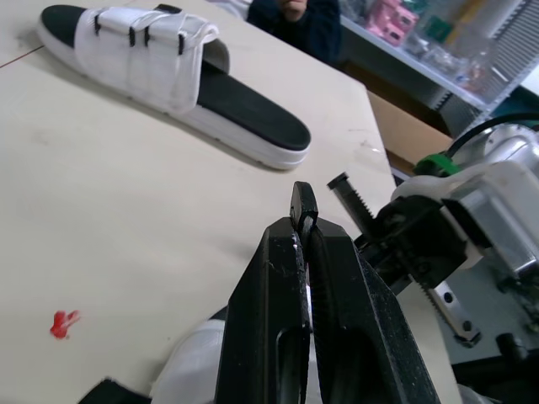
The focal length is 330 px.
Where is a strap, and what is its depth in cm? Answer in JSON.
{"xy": [141, 52], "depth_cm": 26.8}
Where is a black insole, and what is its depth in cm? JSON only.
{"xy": [223, 96], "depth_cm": 32.1}
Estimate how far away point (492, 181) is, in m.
0.135
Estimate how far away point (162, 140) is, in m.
0.282
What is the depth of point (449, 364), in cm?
25.8
